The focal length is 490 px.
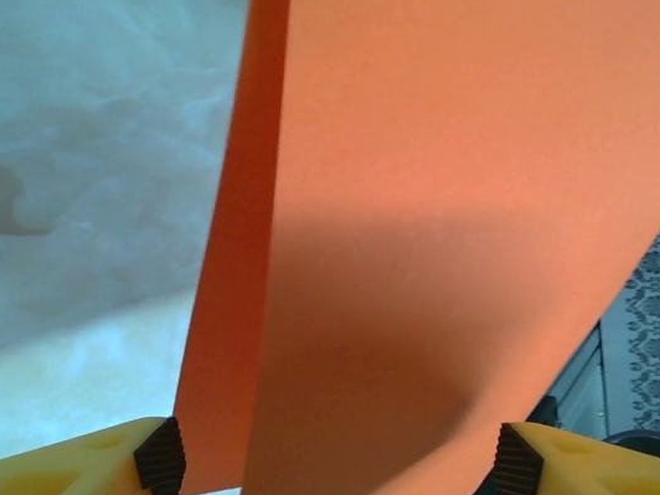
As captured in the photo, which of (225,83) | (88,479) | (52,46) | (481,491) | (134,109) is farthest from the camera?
(481,491)

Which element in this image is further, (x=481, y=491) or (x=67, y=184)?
(x=481, y=491)

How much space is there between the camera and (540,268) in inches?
3.67

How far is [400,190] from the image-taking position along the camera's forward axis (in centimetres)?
7.1

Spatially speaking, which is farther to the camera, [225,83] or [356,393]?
[225,83]

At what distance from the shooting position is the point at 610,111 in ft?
0.269

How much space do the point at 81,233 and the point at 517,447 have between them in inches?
6.29

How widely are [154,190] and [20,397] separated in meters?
0.088

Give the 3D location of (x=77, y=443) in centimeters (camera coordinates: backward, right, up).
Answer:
(-7.8, -4.1, -3.2)

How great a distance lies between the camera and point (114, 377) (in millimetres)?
183

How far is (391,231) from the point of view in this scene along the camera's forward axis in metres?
0.074

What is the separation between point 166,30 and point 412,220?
17.5 centimetres

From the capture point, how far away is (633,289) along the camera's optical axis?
63.6cm

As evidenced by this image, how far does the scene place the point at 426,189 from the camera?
2.87 inches

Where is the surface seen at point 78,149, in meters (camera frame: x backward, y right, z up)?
(-0.177, -0.091, 0.035)

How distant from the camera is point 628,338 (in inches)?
25.78

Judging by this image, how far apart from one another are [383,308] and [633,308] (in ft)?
2.273
